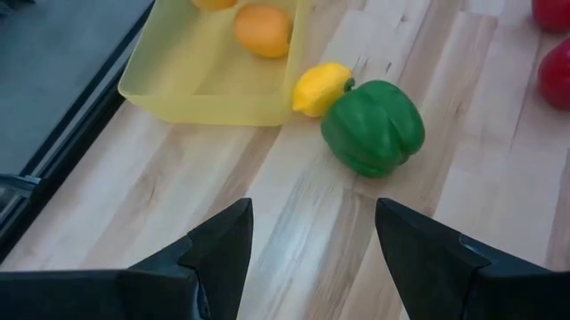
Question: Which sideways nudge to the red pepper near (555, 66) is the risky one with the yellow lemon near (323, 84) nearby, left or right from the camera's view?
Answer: left

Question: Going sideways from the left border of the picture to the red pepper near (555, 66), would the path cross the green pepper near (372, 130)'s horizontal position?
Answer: yes

